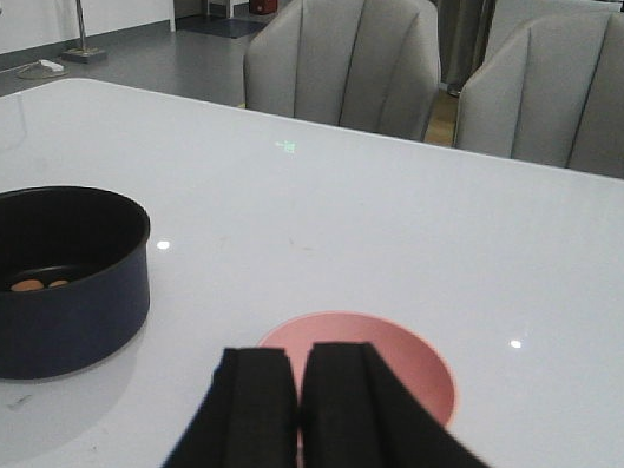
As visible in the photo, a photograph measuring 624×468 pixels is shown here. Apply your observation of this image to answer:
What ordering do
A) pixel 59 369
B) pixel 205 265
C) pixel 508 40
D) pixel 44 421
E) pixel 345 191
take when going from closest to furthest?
pixel 44 421 < pixel 59 369 < pixel 205 265 < pixel 345 191 < pixel 508 40

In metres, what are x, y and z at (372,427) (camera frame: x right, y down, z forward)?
(0.009, 0.030, 0.090)

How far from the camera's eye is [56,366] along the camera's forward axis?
428 millimetres

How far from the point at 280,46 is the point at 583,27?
0.636 metres

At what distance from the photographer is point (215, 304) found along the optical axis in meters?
0.529

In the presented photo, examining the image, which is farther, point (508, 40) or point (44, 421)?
point (508, 40)

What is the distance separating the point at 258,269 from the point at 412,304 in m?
0.155

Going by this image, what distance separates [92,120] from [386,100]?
0.672 m

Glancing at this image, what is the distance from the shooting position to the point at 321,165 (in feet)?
2.725

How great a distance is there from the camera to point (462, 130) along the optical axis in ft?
3.949

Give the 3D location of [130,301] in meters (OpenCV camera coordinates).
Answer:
(-0.143, 0.053, 0.452)

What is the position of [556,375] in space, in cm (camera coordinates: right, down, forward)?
(19.6, 11.4, 48.1)

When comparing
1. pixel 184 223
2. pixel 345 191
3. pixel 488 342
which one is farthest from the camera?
pixel 345 191

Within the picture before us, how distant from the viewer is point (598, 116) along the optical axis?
118.9cm

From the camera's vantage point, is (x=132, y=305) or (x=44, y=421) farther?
(x=132, y=305)

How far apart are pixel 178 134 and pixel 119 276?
0.518 m

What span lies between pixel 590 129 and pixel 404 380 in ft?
3.171

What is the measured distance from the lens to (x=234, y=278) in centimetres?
56.9

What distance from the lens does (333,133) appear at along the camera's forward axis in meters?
0.943

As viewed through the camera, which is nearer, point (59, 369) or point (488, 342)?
point (59, 369)

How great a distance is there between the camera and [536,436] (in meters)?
0.423

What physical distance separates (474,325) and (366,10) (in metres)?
1.019

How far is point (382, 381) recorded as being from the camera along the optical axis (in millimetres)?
98
